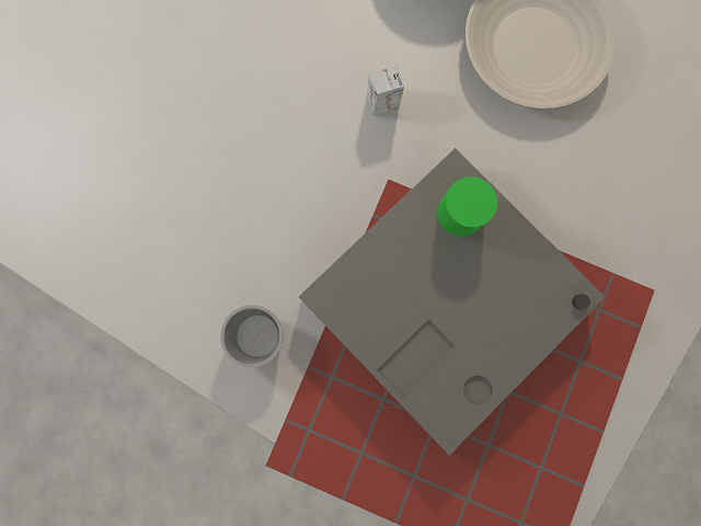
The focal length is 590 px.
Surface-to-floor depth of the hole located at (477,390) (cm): 0.4
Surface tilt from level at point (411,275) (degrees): 0
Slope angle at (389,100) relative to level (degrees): 90
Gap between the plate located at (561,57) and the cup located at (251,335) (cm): 29.7
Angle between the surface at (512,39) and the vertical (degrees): 90
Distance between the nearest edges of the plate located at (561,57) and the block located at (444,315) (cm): 7.5
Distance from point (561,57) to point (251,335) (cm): 41.1
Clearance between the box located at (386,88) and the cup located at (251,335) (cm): 21.6
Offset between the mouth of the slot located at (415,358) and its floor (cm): 0.3
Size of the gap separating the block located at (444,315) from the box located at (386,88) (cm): 7.2
